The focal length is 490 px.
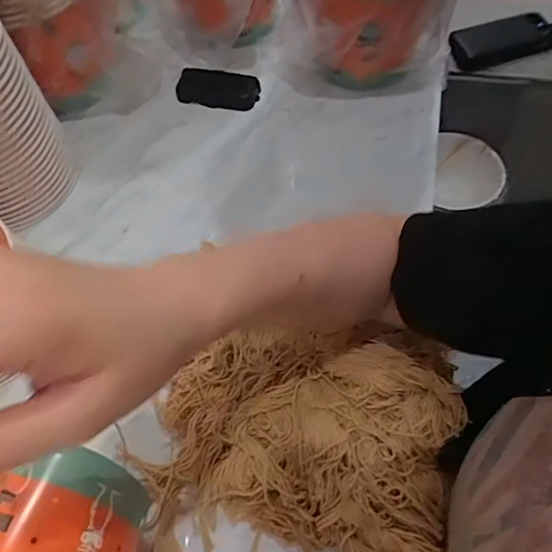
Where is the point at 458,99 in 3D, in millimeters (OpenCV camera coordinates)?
(277, -268, 743)

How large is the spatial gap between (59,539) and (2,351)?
0.589 ft

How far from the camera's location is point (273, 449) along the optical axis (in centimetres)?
38.2

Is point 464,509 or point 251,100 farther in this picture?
point 251,100

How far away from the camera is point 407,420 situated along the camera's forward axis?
1.286ft

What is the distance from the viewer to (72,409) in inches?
6.96

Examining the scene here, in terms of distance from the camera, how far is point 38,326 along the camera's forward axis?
16.1 cm

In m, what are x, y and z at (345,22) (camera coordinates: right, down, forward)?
(0.104, -0.379, 0.740)

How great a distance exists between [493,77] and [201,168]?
0.486m

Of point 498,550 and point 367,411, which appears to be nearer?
point 498,550

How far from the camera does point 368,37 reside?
78.1 centimetres

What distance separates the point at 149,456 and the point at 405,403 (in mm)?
223

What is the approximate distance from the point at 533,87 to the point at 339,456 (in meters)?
0.654

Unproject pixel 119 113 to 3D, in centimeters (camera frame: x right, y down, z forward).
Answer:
(-20.9, -21.7, 66.3)

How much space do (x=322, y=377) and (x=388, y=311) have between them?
80mm

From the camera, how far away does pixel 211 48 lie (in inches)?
26.68

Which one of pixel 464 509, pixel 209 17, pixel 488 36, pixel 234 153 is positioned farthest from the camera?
pixel 488 36

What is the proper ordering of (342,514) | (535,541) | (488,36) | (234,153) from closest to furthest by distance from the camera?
(535,541), (342,514), (234,153), (488,36)

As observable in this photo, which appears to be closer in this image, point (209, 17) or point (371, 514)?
point (371, 514)

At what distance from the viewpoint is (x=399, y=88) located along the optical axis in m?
0.629

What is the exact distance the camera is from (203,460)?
0.400 metres

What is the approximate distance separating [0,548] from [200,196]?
0.401 m

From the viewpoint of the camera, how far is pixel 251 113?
0.623 metres
